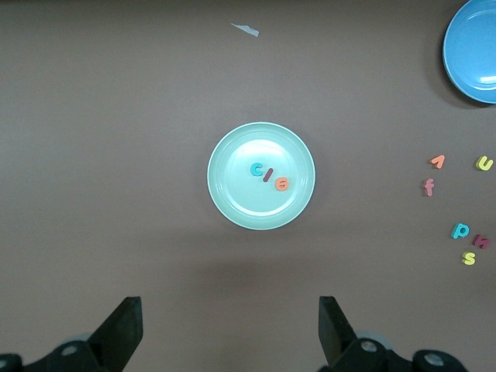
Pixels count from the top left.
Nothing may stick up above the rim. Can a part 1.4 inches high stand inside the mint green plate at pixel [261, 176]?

no

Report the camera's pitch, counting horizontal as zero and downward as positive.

approximately 86 deg

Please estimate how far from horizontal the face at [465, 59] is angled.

approximately 1 deg

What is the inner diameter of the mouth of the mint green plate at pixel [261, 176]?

approximately 7.3 inches

